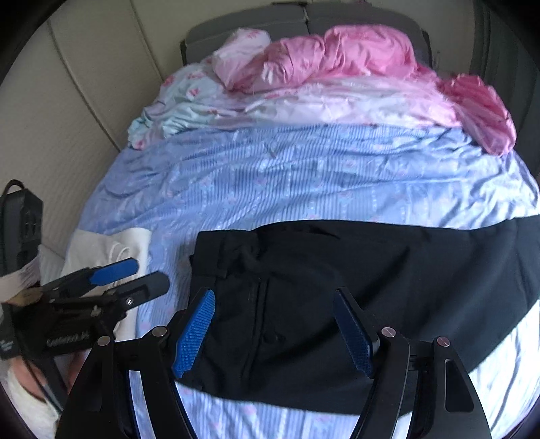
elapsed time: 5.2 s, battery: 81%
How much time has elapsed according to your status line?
The elapsed time is 5.2 s.
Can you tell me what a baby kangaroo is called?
A baby kangaroo is called a joey.
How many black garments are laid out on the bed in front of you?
Just one.
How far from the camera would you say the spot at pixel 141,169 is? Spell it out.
Four hundred ninety-nine millimetres.
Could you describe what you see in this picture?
A black garment with long sleeves is spread out on a bed with a blue striped sheet, with bunched pink and white fabric at the far end and black gripper jaws with blue pads in the foreground.
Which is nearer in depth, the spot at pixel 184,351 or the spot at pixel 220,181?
The spot at pixel 184,351.
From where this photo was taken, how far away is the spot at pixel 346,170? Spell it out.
Three hundred thirty-nine millimetres.
